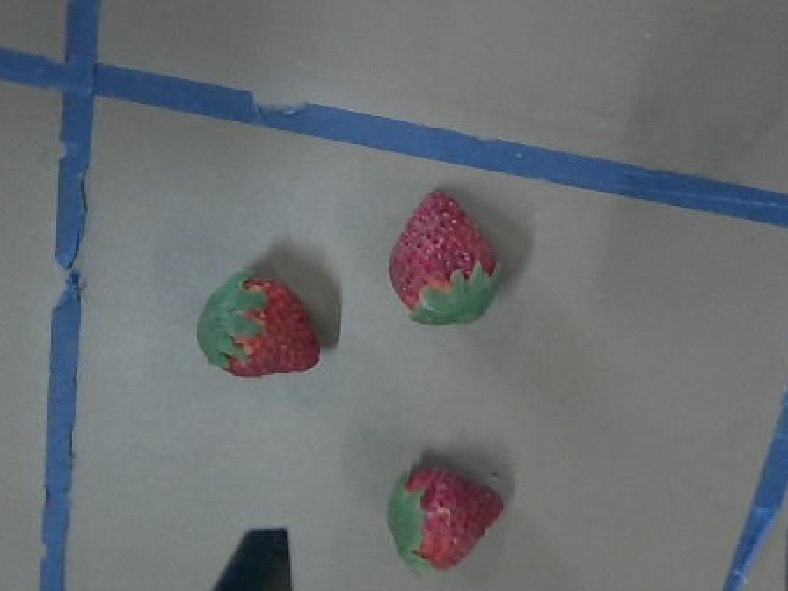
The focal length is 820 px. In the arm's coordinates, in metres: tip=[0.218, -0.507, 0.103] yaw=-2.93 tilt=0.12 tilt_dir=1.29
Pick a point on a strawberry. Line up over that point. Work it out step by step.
Strawberry: at (252, 328)
Going straight down, the gripper lands at: (530, 358)
Error right in the image ~ -0.081 m
Error up in the image ~ 0.021 m
Image right, in the arm's axes = (cos(yaw), sin(yaw)) = (cos(-2.93), sin(-2.93)) = (-0.978, -0.210)
Image up, in the arm's axes = (-sin(yaw), cos(yaw)) = (0.210, -0.978)
Move = error right * image right + error up * image up = -0.081 * (-0.978, -0.210) + 0.021 * (0.210, -0.978) = (0.084, -0.004) m
New position = tip + move = (0.218, -0.507) + (0.084, -0.004) = (0.302, -0.511) m
Length of the move = sqrt(0.084**2 + (-0.004)**2) = 0.084 m
Lined up already (within 0.02 m)? 0.084 >= 0.02, so no
